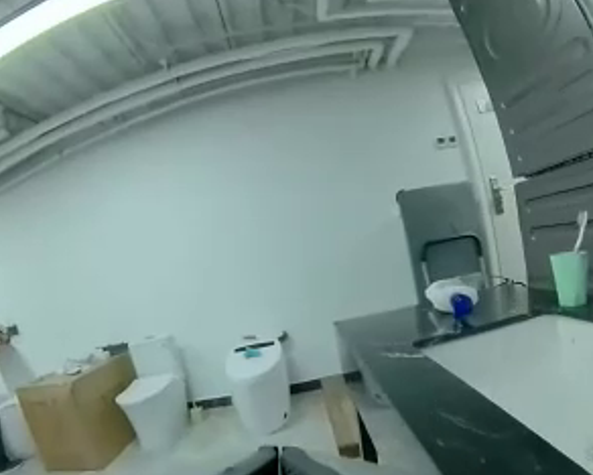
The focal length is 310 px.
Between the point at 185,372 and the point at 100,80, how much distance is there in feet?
8.380

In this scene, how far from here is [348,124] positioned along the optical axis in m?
2.529

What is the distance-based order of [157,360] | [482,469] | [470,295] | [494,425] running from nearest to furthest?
[482,469]
[494,425]
[470,295]
[157,360]

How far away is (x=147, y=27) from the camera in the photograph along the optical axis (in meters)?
1.911

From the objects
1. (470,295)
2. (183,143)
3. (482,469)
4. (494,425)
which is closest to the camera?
(482,469)

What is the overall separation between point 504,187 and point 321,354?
84.92 inches

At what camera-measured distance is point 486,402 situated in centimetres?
25.1

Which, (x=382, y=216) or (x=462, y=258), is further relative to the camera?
(x=382, y=216)

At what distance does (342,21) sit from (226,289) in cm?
221.9

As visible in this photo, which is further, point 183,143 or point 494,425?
point 183,143

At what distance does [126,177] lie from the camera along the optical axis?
2.440 m

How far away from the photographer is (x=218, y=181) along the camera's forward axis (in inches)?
96.48

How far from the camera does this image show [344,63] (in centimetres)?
244.8

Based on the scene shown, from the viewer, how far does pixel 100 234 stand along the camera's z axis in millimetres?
2380

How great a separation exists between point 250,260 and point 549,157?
1.991 meters

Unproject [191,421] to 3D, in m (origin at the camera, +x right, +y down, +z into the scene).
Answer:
(-0.825, 1.421, 2.040)

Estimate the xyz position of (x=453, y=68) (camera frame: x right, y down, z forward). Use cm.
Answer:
(144.1, -161.2, 261.4)

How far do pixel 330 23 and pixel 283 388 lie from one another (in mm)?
2644

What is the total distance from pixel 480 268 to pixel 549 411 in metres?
2.308

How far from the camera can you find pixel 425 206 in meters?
2.253

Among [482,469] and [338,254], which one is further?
[338,254]

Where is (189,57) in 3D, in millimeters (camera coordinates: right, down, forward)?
(-843, -1502, 2346)

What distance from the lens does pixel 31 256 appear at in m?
2.344
